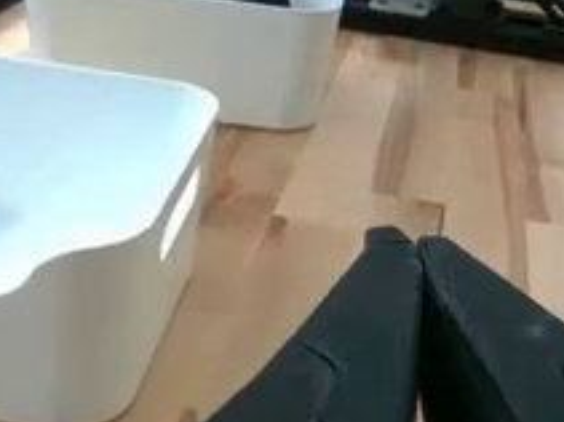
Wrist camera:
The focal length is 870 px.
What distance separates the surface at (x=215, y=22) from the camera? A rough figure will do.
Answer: The surface at (x=215, y=22) appears at a camera distance of 19 inches.
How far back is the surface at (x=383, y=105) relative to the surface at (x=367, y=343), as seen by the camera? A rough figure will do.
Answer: Relative to the surface at (x=367, y=343), the surface at (x=383, y=105) is further back by 20 inches.
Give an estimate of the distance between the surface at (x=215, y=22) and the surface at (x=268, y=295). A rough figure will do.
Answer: Going straight from the surface at (x=215, y=22) to the surface at (x=268, y=295) covers 7 inches.
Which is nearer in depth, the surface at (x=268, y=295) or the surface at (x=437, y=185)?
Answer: Between the surface at (x=268, y=295) and the surface at (x=437, y=185), the lens is nearest to the surface at (x=268, y=295).
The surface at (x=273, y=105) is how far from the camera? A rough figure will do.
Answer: Along the camera's viewing axis, the surface at (x=273, y=105) is 20 inches out.
